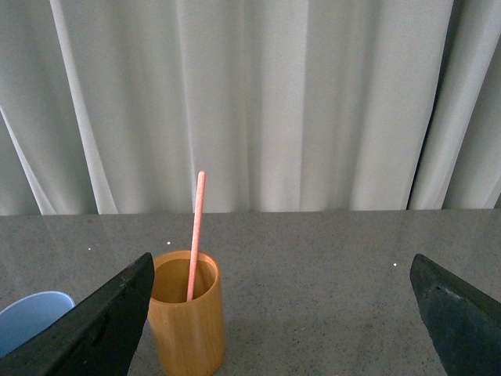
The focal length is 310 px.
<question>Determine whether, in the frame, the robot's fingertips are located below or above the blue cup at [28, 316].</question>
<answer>Above.</answer>
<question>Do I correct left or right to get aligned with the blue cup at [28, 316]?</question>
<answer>Left.</answer>
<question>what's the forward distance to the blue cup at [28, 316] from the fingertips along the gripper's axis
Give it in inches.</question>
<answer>Roughly 5.4 in.</answer>
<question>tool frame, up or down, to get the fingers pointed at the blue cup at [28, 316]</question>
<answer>Down.</answer>
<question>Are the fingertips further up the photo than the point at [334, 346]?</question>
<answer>Yes.</answer>
